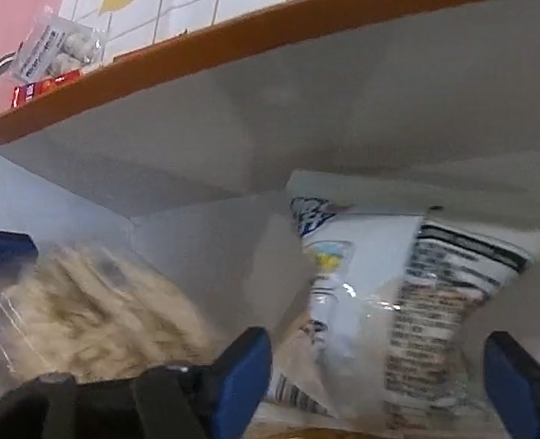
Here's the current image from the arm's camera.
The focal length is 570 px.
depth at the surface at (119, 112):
7.6 inches
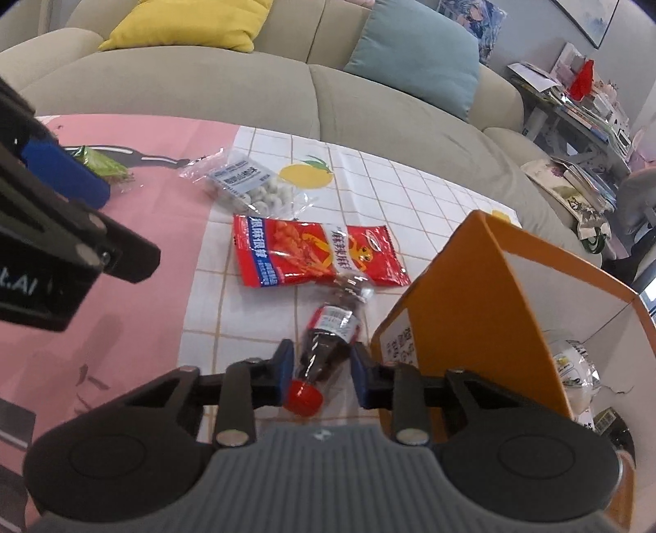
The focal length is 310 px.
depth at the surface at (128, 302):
6.4 inches
